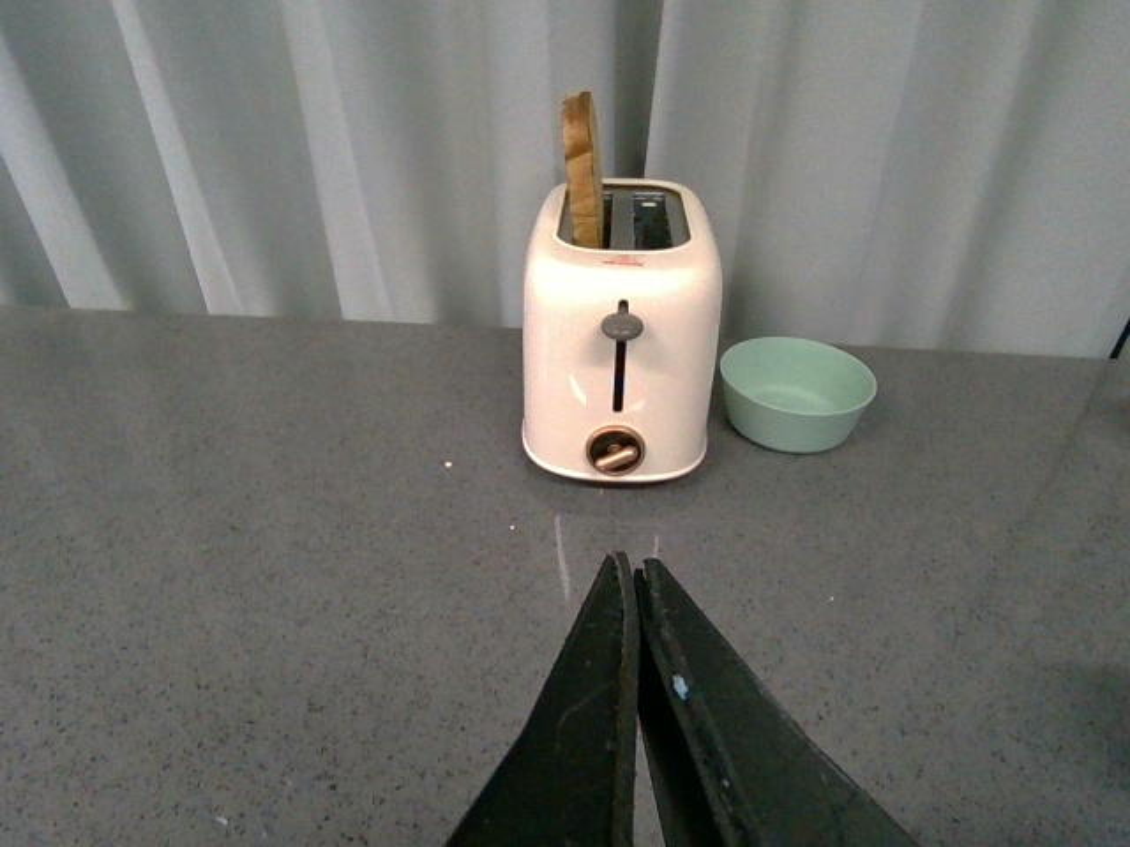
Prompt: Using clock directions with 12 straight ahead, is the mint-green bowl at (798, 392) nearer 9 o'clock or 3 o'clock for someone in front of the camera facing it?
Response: 9 o'clock

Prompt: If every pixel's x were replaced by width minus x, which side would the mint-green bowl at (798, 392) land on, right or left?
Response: left

